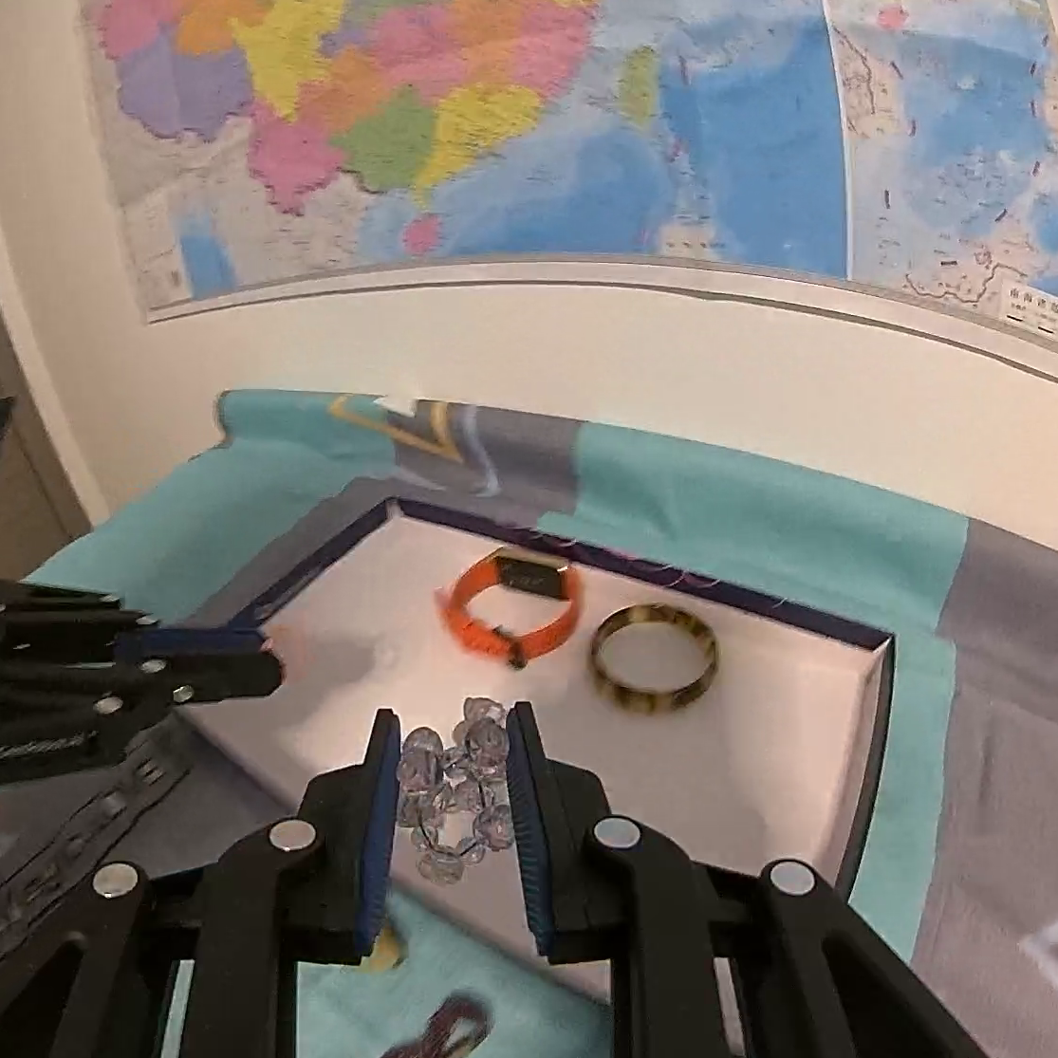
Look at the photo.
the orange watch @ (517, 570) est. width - 6.4 cm.
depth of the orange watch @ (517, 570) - 30.5 cm.
